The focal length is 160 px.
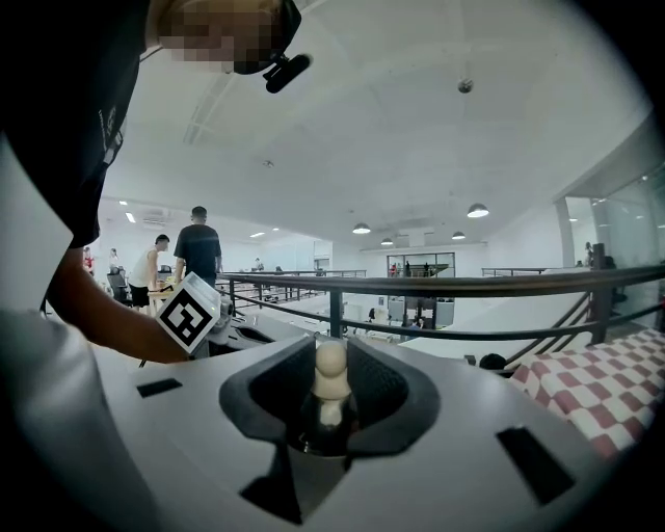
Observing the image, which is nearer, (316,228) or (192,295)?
(192,295)

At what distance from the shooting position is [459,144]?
79.32 inches

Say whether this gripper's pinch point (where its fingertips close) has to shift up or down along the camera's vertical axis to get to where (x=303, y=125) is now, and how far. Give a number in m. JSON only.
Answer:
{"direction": "up", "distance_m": 2.408}

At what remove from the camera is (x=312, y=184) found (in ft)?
12.245

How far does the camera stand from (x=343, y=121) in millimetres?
2093

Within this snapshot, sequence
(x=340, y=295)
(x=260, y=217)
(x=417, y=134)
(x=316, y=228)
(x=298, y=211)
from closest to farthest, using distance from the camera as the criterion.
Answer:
(x=340, y=295), (x=417, y=134), (x=260, y=217), (x=298, y=211), (x=316, y=228)

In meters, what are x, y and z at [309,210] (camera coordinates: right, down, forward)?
(-0.735, -1.608, 4.646)

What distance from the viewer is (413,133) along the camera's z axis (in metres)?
2.139

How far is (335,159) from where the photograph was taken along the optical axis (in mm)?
2975

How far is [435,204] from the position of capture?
408.7cm

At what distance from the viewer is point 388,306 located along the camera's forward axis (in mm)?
7363

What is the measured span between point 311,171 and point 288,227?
171.4cm

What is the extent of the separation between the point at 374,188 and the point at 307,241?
11.113 feet

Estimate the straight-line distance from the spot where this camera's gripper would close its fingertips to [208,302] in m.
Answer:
0.153

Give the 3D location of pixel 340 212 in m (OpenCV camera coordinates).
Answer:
(0.242, -1.696, 5.138)

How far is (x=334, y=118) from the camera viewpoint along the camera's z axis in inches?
81.07

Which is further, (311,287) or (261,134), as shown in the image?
(261,134)

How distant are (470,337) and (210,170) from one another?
404.5cm

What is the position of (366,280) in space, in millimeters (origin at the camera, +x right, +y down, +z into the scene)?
(157, 82, 732)

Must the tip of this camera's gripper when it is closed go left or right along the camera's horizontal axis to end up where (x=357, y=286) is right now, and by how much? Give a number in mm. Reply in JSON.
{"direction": "right", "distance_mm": 127}

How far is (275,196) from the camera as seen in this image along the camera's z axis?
3.711m

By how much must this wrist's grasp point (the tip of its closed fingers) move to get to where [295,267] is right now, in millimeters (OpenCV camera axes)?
(-1442, 133, 5856)

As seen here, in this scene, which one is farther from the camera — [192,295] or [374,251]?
[374,251]

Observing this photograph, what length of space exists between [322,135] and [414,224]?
15.196 ft

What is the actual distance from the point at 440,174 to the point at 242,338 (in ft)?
14.187

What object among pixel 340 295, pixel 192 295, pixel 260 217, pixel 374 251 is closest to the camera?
pixel 192 295

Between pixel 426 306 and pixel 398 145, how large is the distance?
6.631 meters
